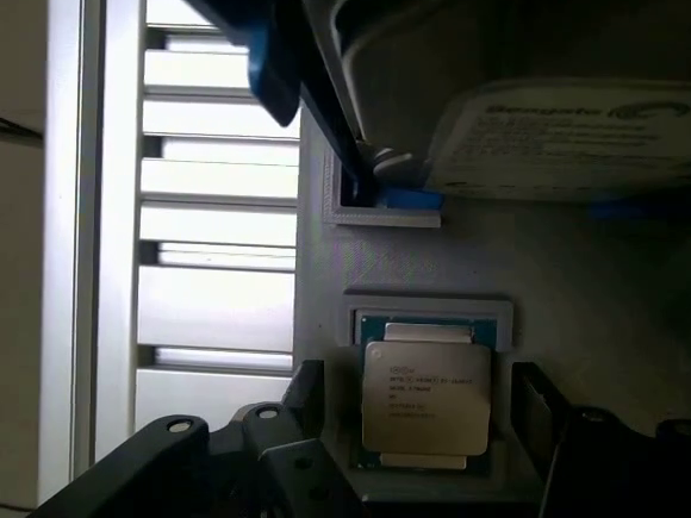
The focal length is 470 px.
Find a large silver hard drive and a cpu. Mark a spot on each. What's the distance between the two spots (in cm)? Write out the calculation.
Large silver hard drive: at (595, 143), depth: about 6.5 cm
Cpu: at (427, 398), depth: about 15.1 cm
Gap in the image plane: about 6.7 cm
Depth gap = 15.1 - 6.5 = 8.6 cm
Straight-line distance = sqrt(gap in the image plane^2 + depth gap^2) = sqrt(6.7^2 + 8.6^2) = 10.9 cm
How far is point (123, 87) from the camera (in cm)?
17.2
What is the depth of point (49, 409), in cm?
17.3
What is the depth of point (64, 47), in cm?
16.9
